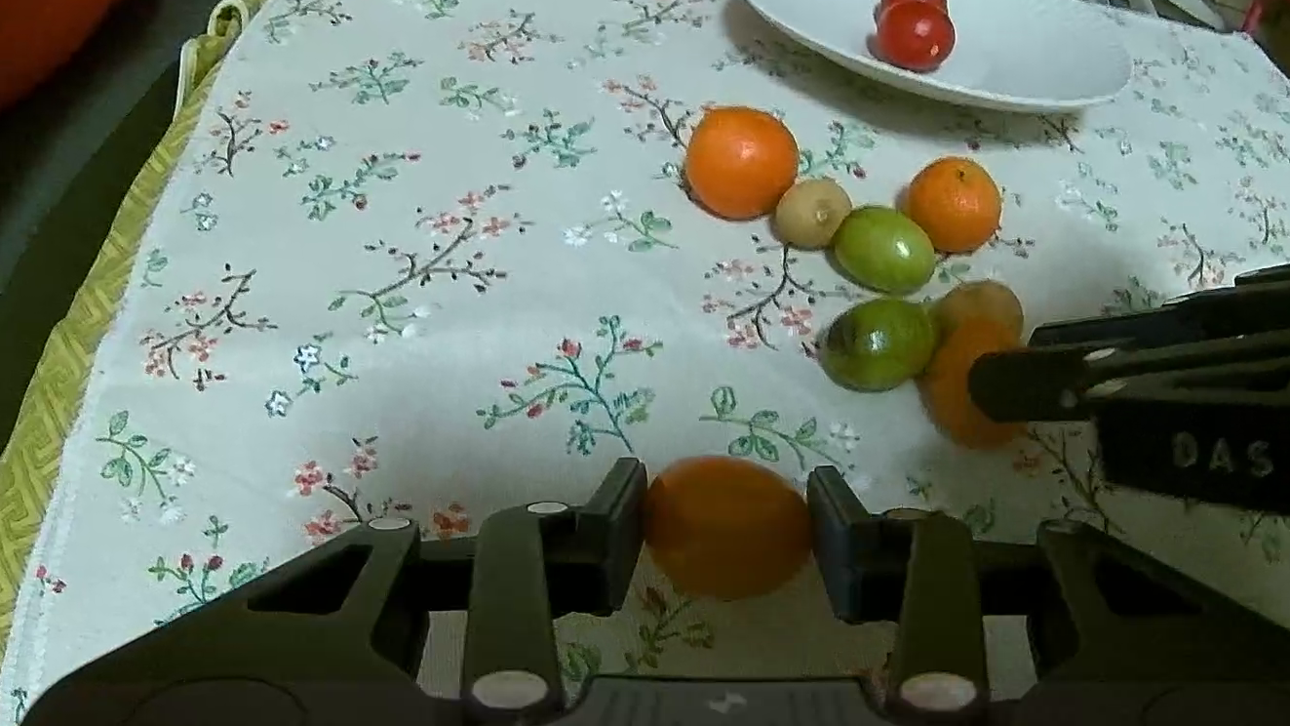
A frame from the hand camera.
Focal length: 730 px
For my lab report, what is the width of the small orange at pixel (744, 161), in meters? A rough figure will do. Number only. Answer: 0.04
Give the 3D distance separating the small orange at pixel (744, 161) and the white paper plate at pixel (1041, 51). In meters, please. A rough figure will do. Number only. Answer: 0.23
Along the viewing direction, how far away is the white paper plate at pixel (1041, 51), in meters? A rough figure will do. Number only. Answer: 0.37
